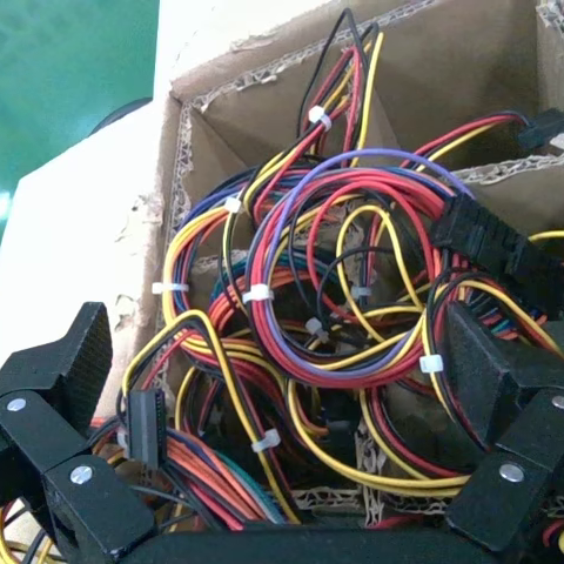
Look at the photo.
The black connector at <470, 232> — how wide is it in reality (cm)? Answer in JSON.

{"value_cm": 1.5}

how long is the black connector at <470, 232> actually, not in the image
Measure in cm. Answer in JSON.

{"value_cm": 4.3}

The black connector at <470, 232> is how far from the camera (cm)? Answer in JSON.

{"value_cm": 14.7}

